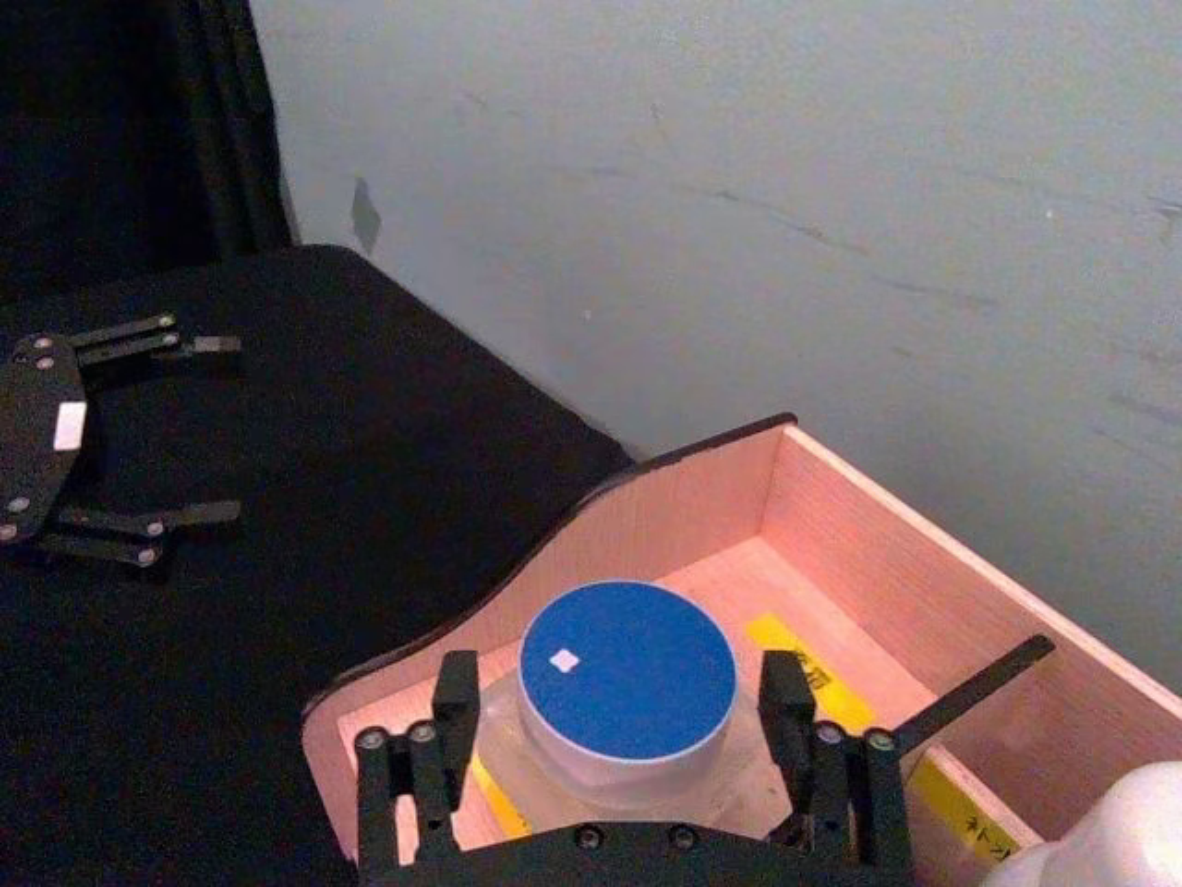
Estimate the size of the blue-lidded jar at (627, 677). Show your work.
True size ≈ 4.6 cm
Edges: (627, 581), (627, 808)
Size in the image = 808 - 581 = 227 px
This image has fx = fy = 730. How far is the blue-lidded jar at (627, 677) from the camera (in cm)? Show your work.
Depth = focal length · true size / size in the image = 730 · 4.6 / 227 = 14.8 cm
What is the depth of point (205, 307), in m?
0.639
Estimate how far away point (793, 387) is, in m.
0.354
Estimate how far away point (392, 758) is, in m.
0.131
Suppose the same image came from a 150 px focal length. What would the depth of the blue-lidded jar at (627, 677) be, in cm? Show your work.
Depth = focal length · true size / size in the image = 150 · 4.6 / 227 = 3.0 cm
